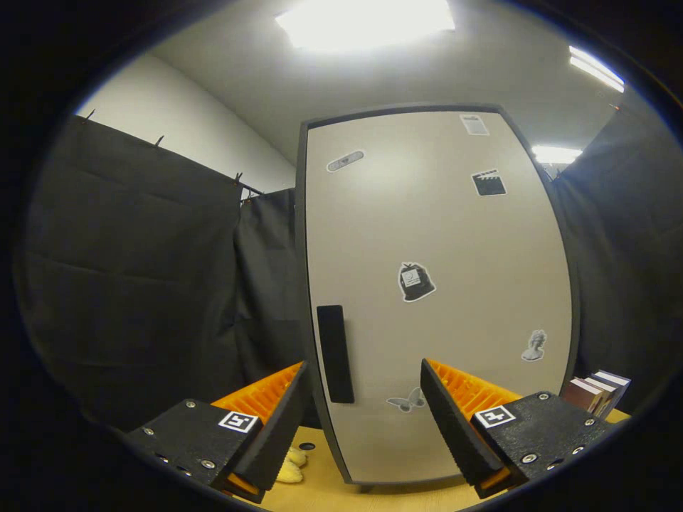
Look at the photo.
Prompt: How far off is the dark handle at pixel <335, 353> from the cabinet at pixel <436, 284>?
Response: 14.0 centimeters

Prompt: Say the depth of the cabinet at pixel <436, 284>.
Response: 23.5 centimeters

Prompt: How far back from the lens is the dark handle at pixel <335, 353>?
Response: 23.2 centimeters

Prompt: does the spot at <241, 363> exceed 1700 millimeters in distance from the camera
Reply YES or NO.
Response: NO

